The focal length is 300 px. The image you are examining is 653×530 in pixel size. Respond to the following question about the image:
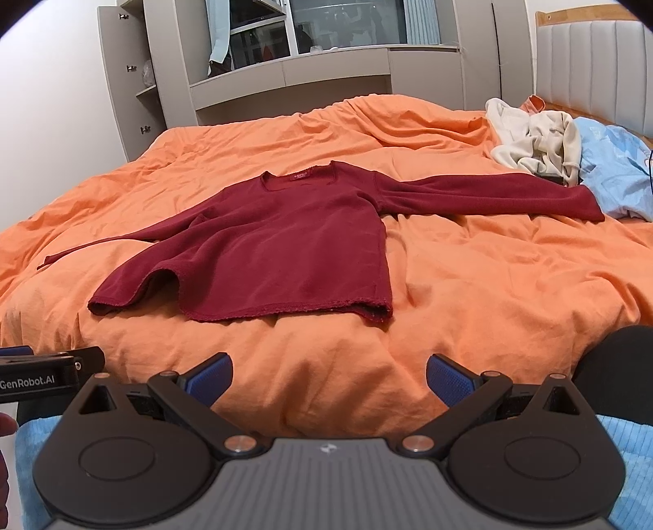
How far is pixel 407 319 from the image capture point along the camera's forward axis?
0.684ft

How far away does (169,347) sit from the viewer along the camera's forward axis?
22.1cm

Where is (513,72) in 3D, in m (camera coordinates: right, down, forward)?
(1.196, -1.386, 1.347)

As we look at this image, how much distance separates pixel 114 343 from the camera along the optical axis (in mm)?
231

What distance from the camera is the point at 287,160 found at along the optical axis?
832 millimetres

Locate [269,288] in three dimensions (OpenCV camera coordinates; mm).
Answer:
(-53, 5, 255)

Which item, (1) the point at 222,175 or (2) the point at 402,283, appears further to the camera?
(1) the point at 222,175

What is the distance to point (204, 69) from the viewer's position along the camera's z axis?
1.737m

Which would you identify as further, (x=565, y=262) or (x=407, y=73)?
(x=407, y=73)

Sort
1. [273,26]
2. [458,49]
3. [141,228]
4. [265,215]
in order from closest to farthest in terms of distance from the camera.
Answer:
[265,215]
[141,228]
[458,49]
[273,26]

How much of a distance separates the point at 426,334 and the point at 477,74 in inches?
80.35

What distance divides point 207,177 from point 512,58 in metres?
1.987

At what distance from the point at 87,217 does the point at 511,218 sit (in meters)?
1.178

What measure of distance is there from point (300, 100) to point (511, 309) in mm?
2093

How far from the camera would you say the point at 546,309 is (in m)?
0.190

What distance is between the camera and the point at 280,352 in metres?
0.198

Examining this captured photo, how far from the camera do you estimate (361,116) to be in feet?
3.041

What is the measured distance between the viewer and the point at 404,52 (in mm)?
1421

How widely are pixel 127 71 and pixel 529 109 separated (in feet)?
8.834

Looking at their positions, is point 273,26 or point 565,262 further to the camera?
point 273,26

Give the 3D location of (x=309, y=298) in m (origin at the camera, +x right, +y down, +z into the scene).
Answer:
(-0.016, 0.012, 0.229)

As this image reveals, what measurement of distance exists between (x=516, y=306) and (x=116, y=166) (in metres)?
2.402

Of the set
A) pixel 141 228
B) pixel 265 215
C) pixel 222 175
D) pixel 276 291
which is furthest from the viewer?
pixel 222 175
